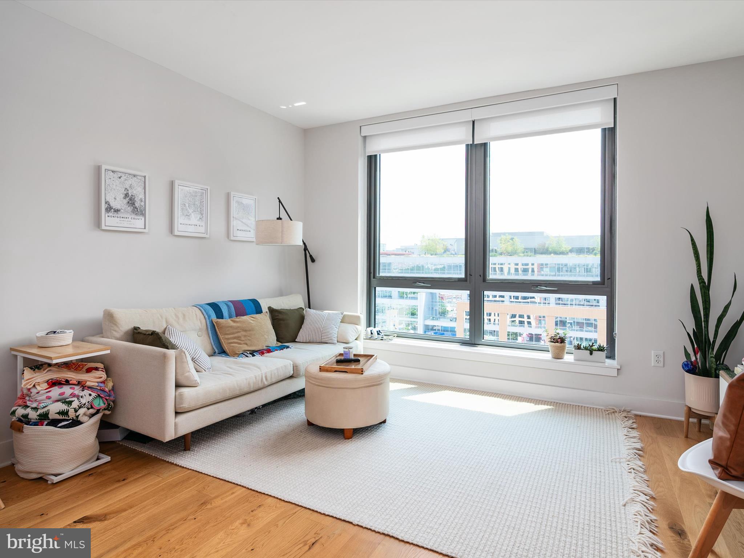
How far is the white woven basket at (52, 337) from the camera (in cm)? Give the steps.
Opposite edges: (36, 339), (73, 335)
Real size ≈ 22.1 cm
Size in pixels = √((73 - 36)² + (339 - 335)²) = 37 px
Focal length ≈ 430 px
Depth = focal length · real size / size in pixels = 430 · 22.1 / 37 = 256.8 cm
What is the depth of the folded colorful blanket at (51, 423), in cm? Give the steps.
Opposite edges: (12, 422), (81, 422)
Real size ≈ 37.5 cm
Size in pixels = 81 - 12 = 69 px
Depth = focal length · real size / size in pixels = 430 · 37.5 / 69 = 233.7 cm
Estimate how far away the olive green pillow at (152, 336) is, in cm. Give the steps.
Opposite edges: (132, 338), (177, 347)
Real size ≈ 30.1 cm
Size in pixels = √((177 - 132)² + (347 - 338)²) = 46 px
Depth = focal length · real size / size in pixels = 430 · 30.1 / 46 = 281.4 cm
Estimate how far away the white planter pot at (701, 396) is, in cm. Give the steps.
Opposite edges: (702, 376), (702, 414)
Real size ≈ 26.1 cm
Size in pixels = 414 - 376 = 38 px
Depth = focal length · real size / size in pixels = 430 · 26.1 / 38 = 295.3 cm
